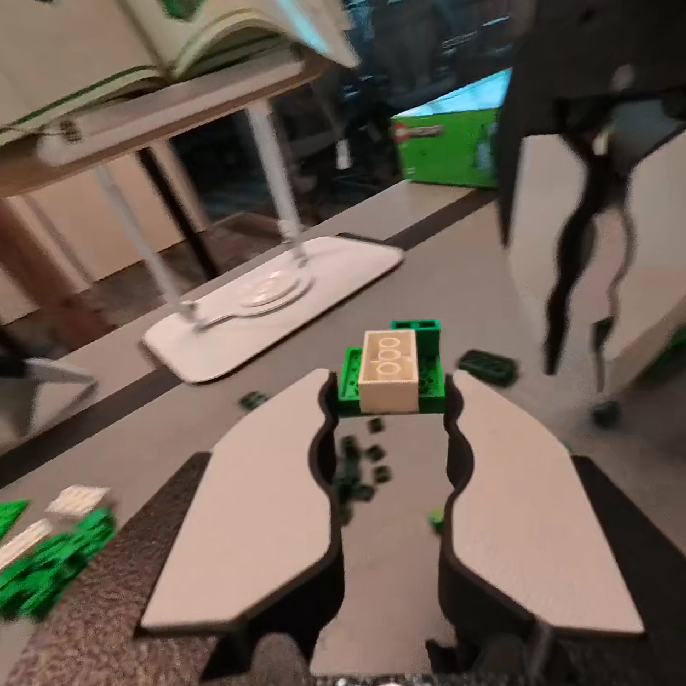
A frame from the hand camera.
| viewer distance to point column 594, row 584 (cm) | 5.9 |
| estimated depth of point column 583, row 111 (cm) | 15.4 |
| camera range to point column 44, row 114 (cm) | 28.5 |
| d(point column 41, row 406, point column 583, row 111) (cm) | 44.1 |
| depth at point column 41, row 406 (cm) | 40.4 |
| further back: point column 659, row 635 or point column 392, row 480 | point column 392, row 480 |
